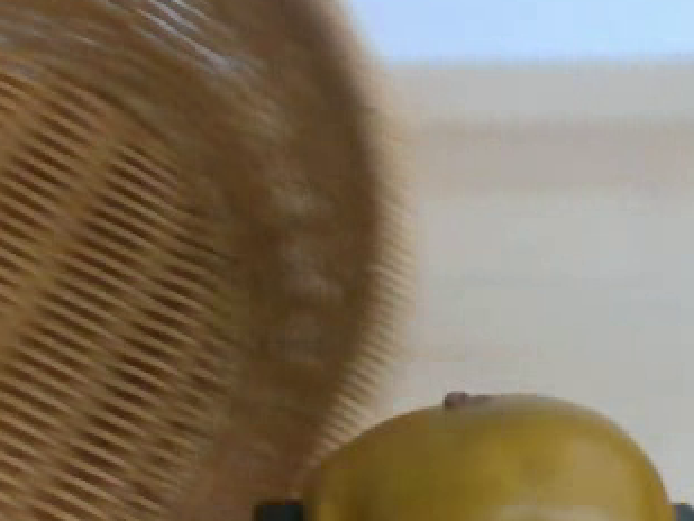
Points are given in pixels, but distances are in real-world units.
| the spot at (x=558, y=102) → the spot at (x=510, y=117) length | 0.016 m |
| spatial distance the spot at (x=690, y=248) to the spot at (x=34, y=369) | 0.197 m |
| the spot at (x=510, y=117) depth (from camera) | 0.427 m |
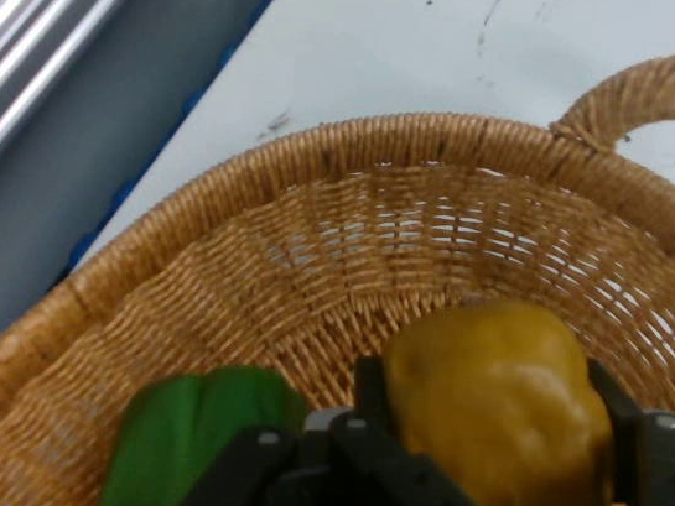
| the yellow pepper at (x=497, y=401) → the spot at (x=214, y=371) length | 0.128 m |
| spatial distance the spot at (x=623, y=330) to the spot at (x=540, y=32) | 0.153 m |
| the yellow pepper at (x=497, y=401) depth (from camera) | 0.146 m |
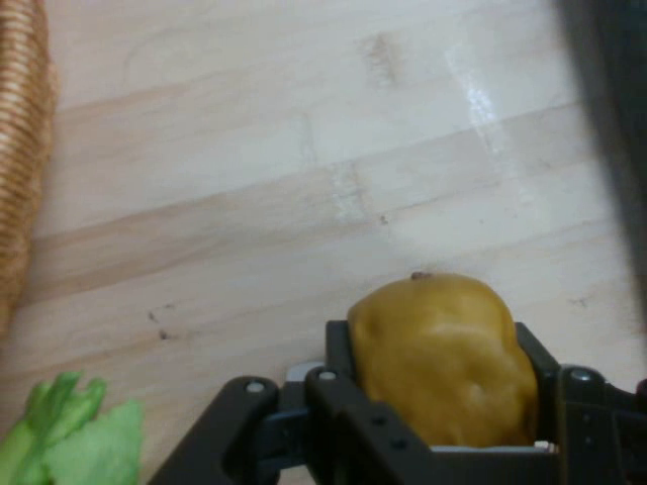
| the yellow-brown potato at (x=445, y=360) → the spot at (x=584, y=221) length | 0.124 m |
| spatial distance the spot at (x=319, y=162) to the spot at (x=612, y=360) | 0.135 m |
| the spot at (x=406, y=55) depth (from camera) | 0.249 m |
